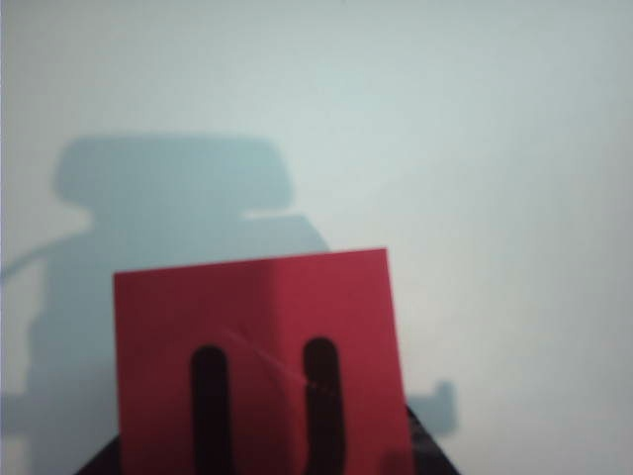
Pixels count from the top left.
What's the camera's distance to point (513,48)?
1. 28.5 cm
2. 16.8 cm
2
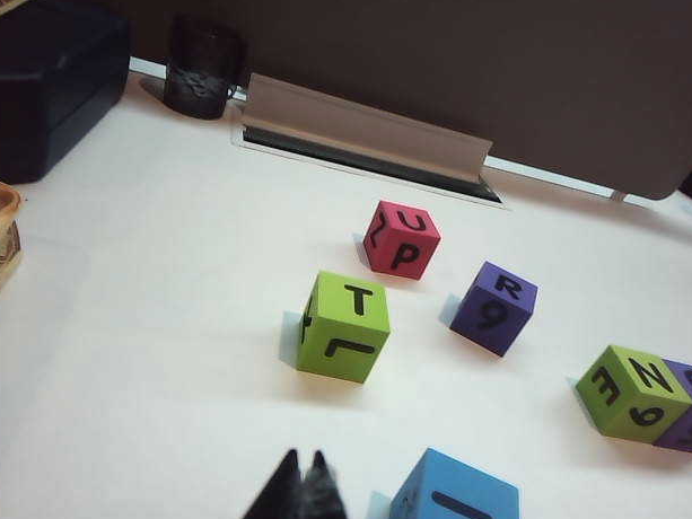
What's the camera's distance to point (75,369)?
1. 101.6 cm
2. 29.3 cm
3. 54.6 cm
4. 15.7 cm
2
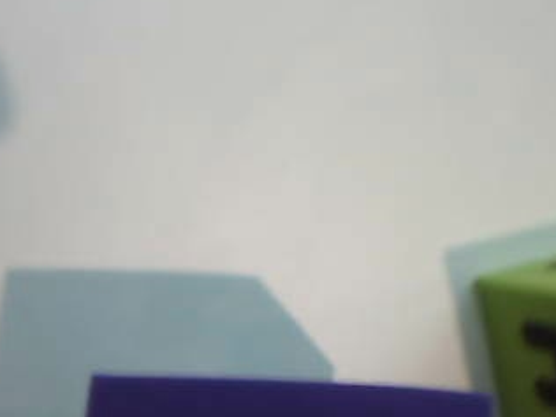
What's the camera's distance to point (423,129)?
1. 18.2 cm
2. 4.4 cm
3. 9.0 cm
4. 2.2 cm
1
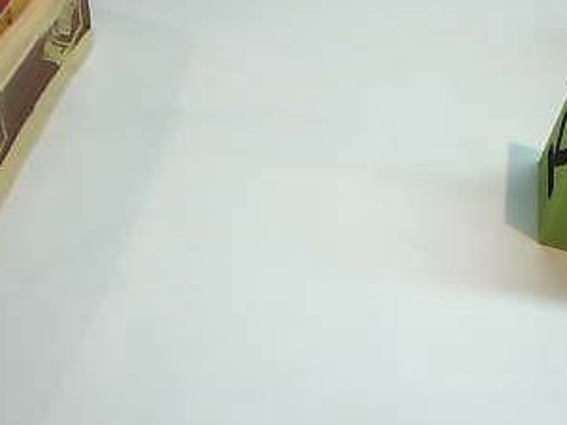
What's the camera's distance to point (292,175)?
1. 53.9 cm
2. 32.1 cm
2
